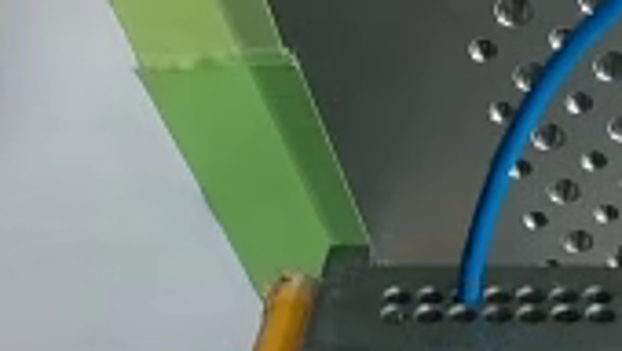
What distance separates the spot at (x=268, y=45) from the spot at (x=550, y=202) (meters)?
0.087m.
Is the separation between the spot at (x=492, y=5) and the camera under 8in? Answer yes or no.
No.
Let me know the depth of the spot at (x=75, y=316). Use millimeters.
390mm.
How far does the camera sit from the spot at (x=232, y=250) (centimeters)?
34.5cm.
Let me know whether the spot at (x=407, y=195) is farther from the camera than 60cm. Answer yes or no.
No.
